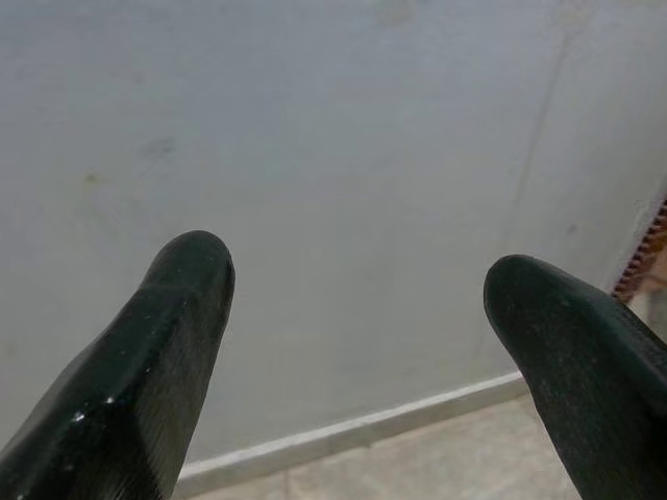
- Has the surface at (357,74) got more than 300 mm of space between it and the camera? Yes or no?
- Yes.
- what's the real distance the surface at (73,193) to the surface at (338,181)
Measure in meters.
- 0.287 m.
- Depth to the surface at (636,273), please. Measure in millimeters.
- 800 mm.
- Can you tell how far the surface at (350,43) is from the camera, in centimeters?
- 43.3 cm.
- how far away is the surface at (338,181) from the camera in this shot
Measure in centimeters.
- 52.3 cm.
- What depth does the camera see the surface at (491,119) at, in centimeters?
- 54.1 cm.
